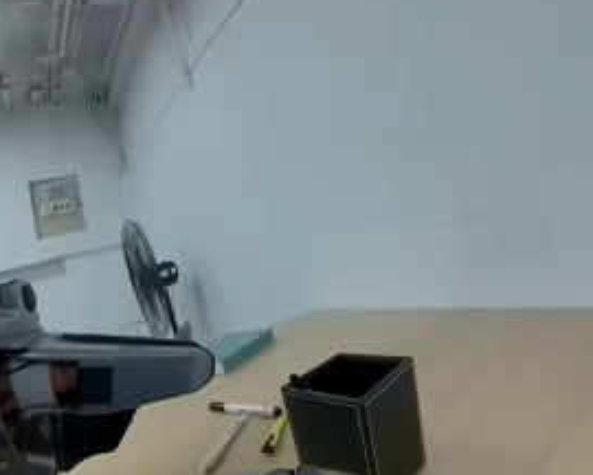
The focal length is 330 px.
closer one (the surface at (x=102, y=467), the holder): the holder
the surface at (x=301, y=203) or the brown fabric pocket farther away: not in frame
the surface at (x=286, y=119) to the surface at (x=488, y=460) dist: 120.3 centimeters
